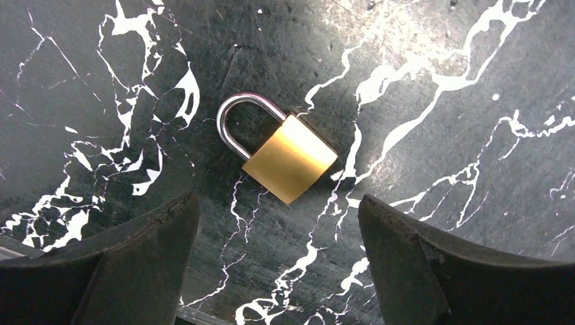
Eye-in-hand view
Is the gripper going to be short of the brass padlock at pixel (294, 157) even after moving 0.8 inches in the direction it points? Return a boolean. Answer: False
